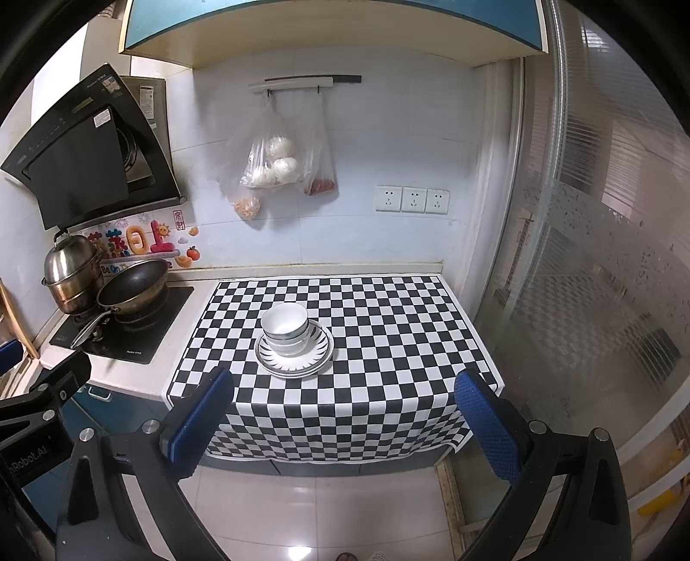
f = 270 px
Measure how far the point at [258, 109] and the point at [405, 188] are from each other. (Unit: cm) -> Somewhere around 54.0 centimeters.
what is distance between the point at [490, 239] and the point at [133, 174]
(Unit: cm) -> 122.1 centimeters or so.
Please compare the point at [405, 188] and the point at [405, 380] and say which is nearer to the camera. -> The point at [405, 380] sits closer.
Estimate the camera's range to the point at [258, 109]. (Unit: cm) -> Estimated at 63.5 centimeters.
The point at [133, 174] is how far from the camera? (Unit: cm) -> Maybe 61.5 centimeters.
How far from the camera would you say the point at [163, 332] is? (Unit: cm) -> Roughly 70.4 centimeters from the viewpoint.
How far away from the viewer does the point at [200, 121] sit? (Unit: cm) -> 62.6 centimeters, roughly.
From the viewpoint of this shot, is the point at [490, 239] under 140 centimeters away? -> Yes.
